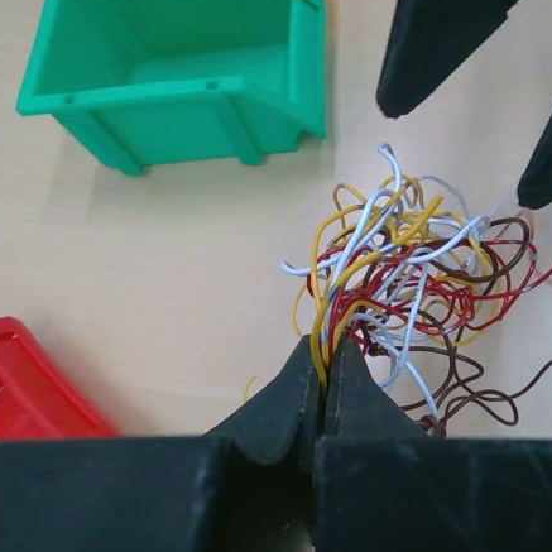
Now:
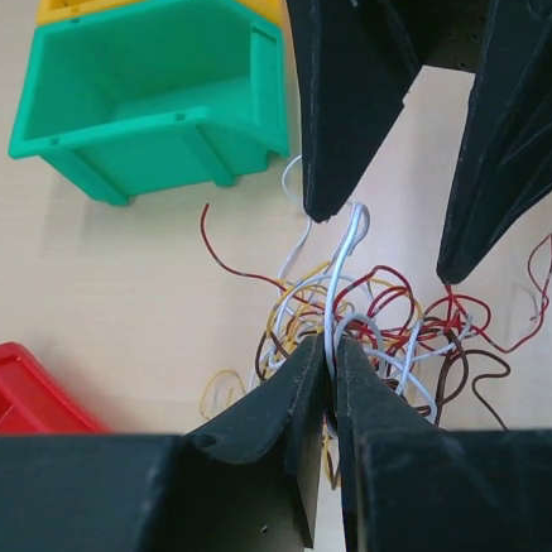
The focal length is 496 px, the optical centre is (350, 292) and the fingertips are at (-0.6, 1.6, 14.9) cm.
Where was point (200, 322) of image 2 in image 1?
[215, 309]
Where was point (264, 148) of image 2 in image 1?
[298, 127]
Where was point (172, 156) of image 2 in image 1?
[198, 126]
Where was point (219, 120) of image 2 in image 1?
[253, 92]
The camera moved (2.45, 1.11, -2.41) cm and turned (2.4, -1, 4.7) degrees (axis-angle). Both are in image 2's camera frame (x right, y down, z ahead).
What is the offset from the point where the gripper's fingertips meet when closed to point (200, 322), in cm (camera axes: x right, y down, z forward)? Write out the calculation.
Same point in image 1: (215, 309)
Lens distortion: small
With the camera's turn undone = (215, 309) rotated by (-2.4, 1, -4.7) degrees = (227, 340)
Parallax in x = 227 - 200 = 27 px
Pixels from centre = 227 - 350 = -123 px
Depth = (focal length * move right - pixels from centre * move ahead) / parallax = (496 * 2.45 - (-123) * (-2.41)) / 27 = (1215.2 - 296.43) / 27 = 918.77 / 27 = 34.0 cm
Right of the camera = (x - centre x) * depth / focal length = (200 - 350) * 34.0 / 496 = -10.3 cm
Down from the camera = (y - centre y) * depth / focal length = (322 - 292) * 34.0 / 496 = 2.1 cm
From the fingertips = (right, down, depth) - fingertips = (-10.3, 2.1, 34.0) - (-0.6, 1.6, 14.9) = (-9.7, 0.5, 19.1) cm
Between the fingers? no
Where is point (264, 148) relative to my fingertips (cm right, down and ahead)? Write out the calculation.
Same point in image 1: (298, 127)
Lens distortion: small
With the camera's turn undone = (298, 127) rotated by (-2.4, 1, -4.7) degrees = (295, 154)
Parallax in x = 295 - 264 = 31 px
Pixels from centre = 295 - 350 = -55 px
Depth = (focal length * move right - pixels from centre * move ahead) / parallax = (496 * 2.45 - (-55) * (-2.41)) / 31 = (1215.2 - 132.55) / 31 = 1082.65 / 31 = 34.9 cm
Right of the camera = (x - centre x) * depth / focal length = (264 - 350) * 34.9 / 496 = -6.1 cm
Down from the camera = (y - centre y) * depth / focal length = (148 - 292) * 34.9 / 496 = -10.1 cm
From the fingertips = (right, down, depth) - fingertips = (-6.1, -10.1, 34.9) - (-0.6, 1.6, 14.9) = (-5.5, -11.7, 20.0) cm
Between the fingers? no
